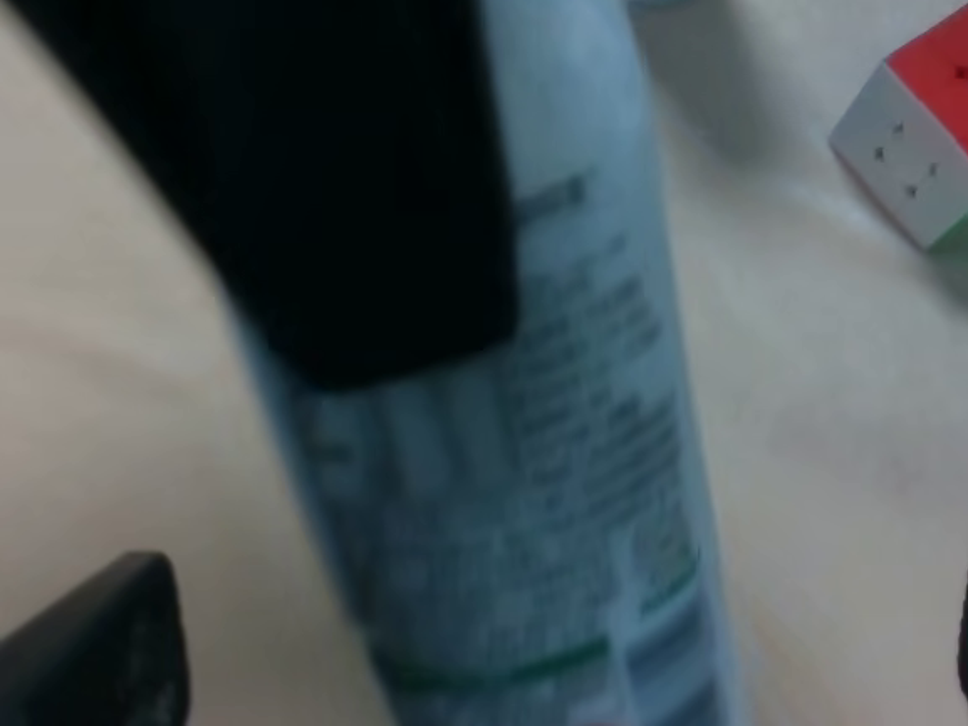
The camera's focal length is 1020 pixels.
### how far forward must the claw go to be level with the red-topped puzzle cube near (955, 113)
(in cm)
24.1 cm.

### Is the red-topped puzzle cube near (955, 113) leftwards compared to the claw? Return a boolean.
False

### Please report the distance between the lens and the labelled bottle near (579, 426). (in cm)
10.4 cm.

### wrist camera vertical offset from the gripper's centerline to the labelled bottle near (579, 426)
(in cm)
Up by 2.4 cm.

